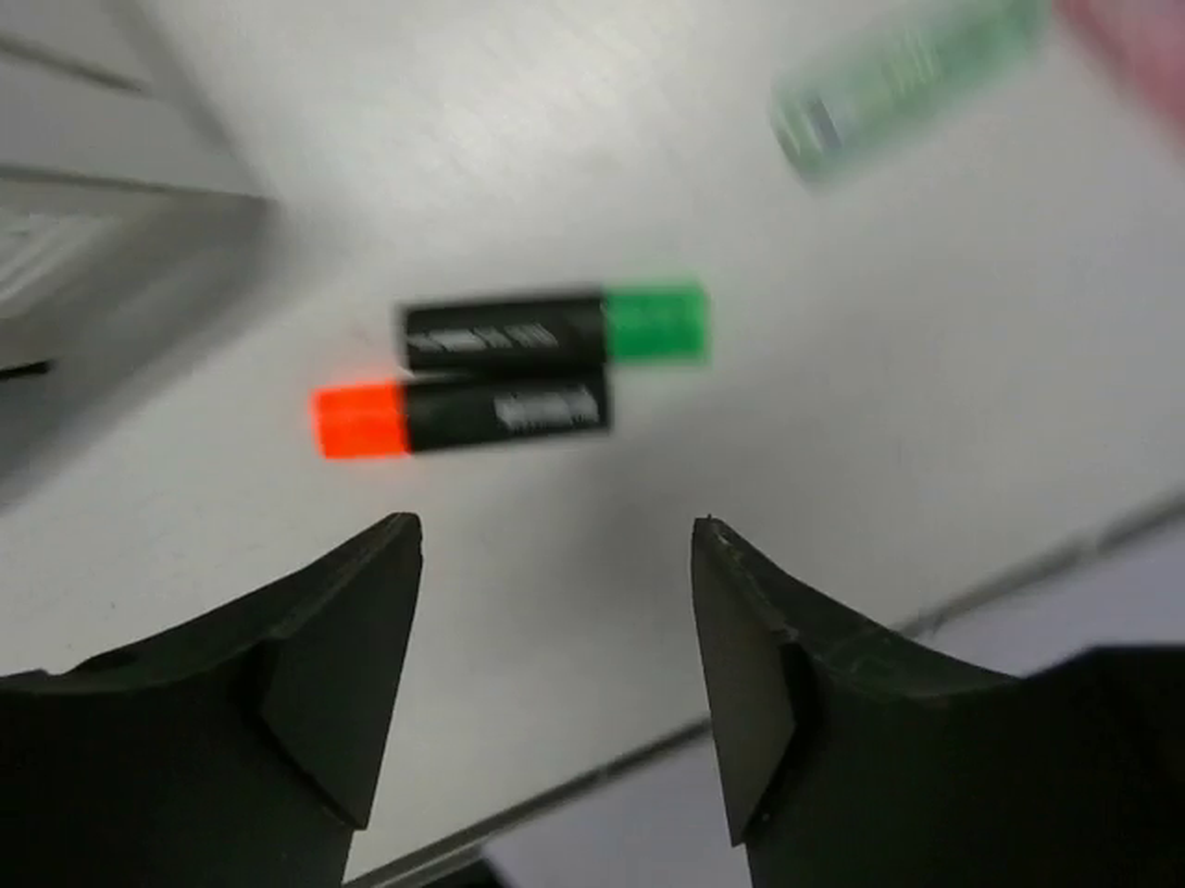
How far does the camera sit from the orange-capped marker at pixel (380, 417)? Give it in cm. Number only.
25.4

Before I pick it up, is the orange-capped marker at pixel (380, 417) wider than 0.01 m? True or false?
True.

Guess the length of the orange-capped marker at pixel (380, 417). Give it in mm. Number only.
103

